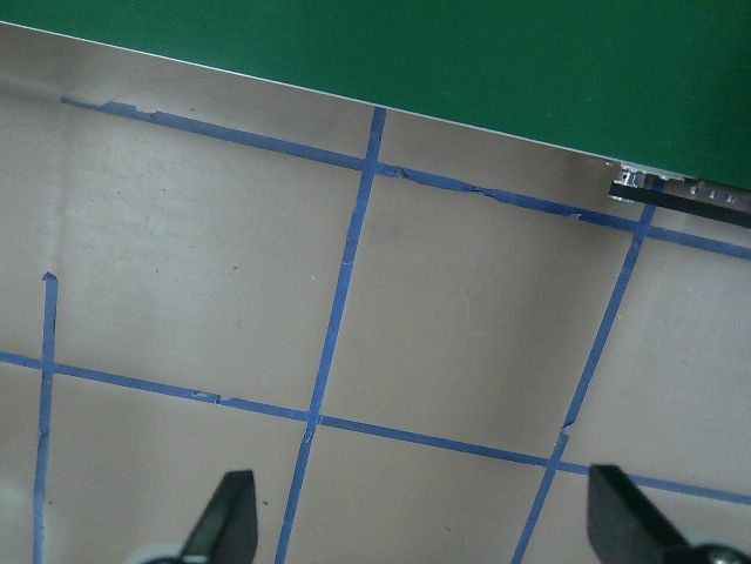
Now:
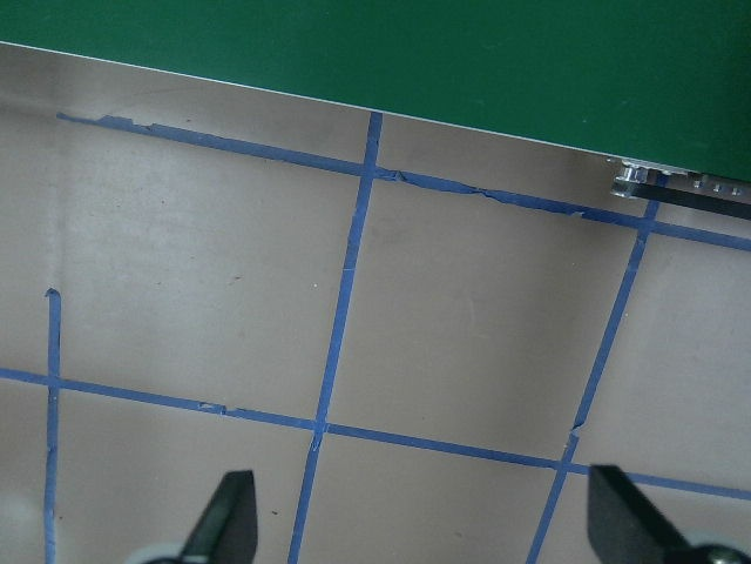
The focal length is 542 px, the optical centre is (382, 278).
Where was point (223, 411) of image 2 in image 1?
[217, 401]
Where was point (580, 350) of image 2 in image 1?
[572, 350]
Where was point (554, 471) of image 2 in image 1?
[543, 469]
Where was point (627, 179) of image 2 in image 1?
[624, 183]
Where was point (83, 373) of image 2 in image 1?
[78, 358]
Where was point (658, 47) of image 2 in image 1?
[660, 53]
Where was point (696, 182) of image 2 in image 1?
[692, 188]
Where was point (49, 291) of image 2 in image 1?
[46, 276]
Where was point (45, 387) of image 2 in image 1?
[38, 371]
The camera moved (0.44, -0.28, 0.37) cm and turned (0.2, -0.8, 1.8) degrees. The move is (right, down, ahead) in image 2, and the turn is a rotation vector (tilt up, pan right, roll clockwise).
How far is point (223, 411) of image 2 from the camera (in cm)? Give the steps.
Same point in image 1: (217, 401)
Lens distortion: small
Without the rotation = (217, 401) rotated by (-0.2, 0.8, -1.8) degrees = (229, 407)
Shift in x = 229 − 223 = 6 px, too small to triangulate
Depth by eye ≈ 49.9 cm
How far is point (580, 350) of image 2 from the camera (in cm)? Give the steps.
Same point in image 1: (572, 350)
Lens distortion: small
Without the rotation = (572, 350) rotated by (-0.2, 0.8, -1.8) degrees = (583, 346)
Shift in y = 346 − 350 = -4 px, too small to triangulate
Depth by eye ≈ 48.3 cm
